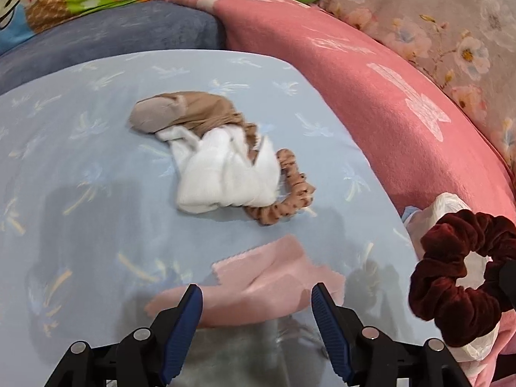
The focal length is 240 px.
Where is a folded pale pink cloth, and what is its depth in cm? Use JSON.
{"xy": [264, 283], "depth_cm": 14.7}
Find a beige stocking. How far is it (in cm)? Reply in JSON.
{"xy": [184, 109], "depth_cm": 15.9}
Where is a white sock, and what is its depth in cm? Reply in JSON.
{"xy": [225, 172], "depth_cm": 15.7}
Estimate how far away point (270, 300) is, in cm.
14.4
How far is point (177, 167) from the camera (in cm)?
18.2
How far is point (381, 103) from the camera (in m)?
0.318
